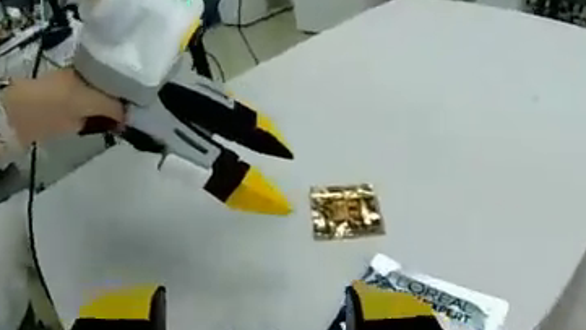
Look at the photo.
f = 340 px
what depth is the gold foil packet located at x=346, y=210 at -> About 30.4 centimeters.
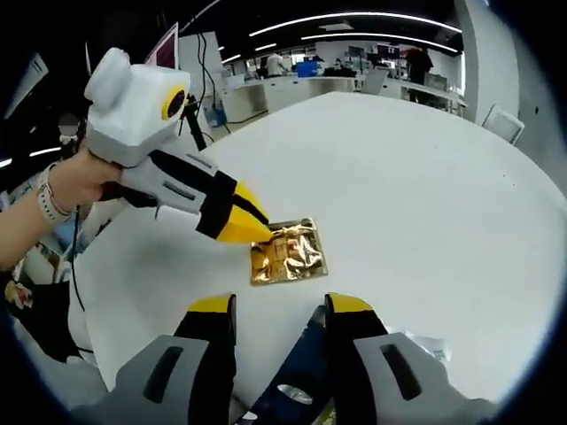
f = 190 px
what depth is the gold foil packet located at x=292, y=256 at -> About 16.0 centimeters.
